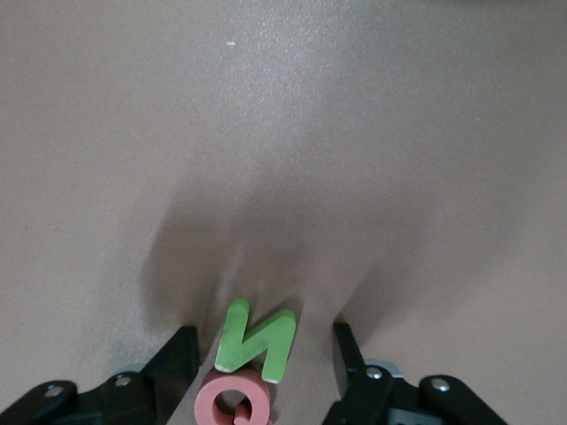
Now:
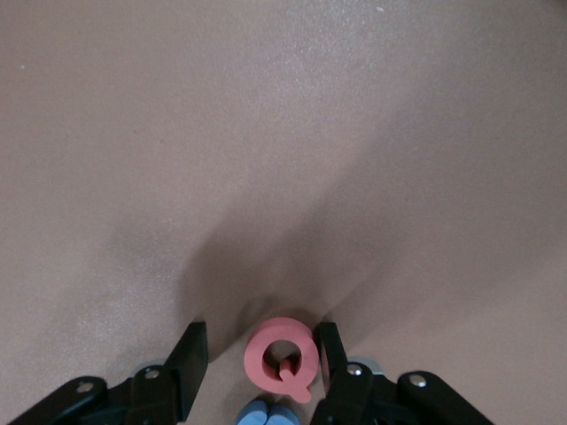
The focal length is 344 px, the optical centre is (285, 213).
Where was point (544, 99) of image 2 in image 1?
[427, 89]
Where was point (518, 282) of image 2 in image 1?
[451, 278]
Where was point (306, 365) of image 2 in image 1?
[255, 411]
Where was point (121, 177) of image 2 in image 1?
[28, 274]
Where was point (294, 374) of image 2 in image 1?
[248, 419]
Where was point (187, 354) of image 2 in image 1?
on the gripper
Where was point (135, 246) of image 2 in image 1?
[62, 335]
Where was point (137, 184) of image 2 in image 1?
[46, 276]
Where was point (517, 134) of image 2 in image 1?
[409, 131]
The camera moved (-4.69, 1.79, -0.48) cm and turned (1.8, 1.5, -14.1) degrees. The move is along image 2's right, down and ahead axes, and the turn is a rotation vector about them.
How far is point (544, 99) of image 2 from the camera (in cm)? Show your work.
In image 1: (427, 89)
Lens distortion: small
With the camera's turn undone = (427, 89) rotated by (-1.8, -1.5, 14.1) degrees = (439, 139)
Parallax in x = 439 − 544 = -105 px
Pixels from centre = 439 − 285 = 154 px
Depth = (focal length × move right − pixels from centre × move ahead) / parallax = (344 × (-4.69) − 154 × (-0.48)) / (-105) = (-1613.36 − (-73.92)) / (-105) = -1539.44 / (-105) = 14.7 cm
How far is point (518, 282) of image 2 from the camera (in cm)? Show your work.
In image 1: (451, 278)
Lens distortion: small
With the camera's turn undone = (451, 278) rotated by (-1.8, -1.5, 14.1) degrees = (419, 326)
Parallax in x = 419 − 518 = -99 px
Pixels from centre = 419 − 285 = 134 px
Depth = (focal length × move right − pixels from centre × move ahead) / parallax = (344 × (-4.69) − 134 × (-0.48)) / (-99) = (-1613.36 − (-64.32)) / (-99) = -1549.04 / (-99) = 15.6 cm
